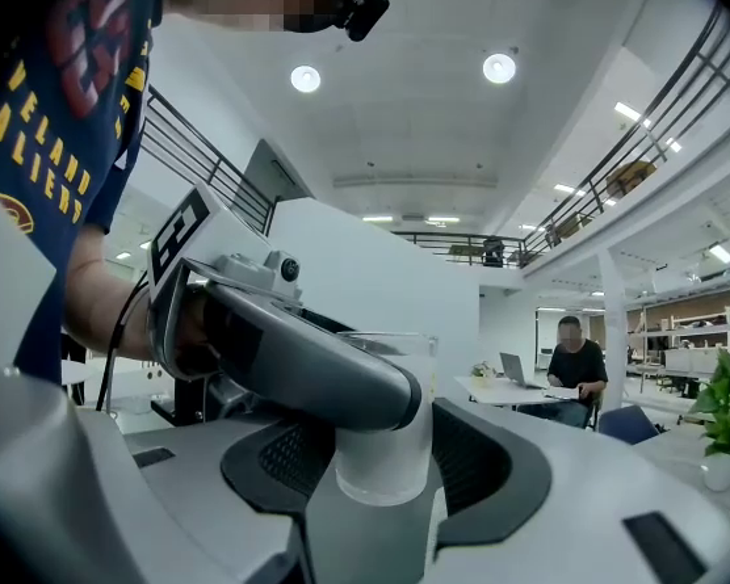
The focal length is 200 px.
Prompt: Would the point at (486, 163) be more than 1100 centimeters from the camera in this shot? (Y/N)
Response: N

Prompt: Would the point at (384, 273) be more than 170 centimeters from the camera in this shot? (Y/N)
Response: Y

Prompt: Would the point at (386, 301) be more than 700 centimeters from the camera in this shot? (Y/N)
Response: N

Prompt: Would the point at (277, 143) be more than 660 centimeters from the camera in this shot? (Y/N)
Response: N

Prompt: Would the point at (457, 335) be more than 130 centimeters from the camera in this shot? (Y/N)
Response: Y

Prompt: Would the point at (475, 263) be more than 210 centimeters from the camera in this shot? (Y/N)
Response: Y

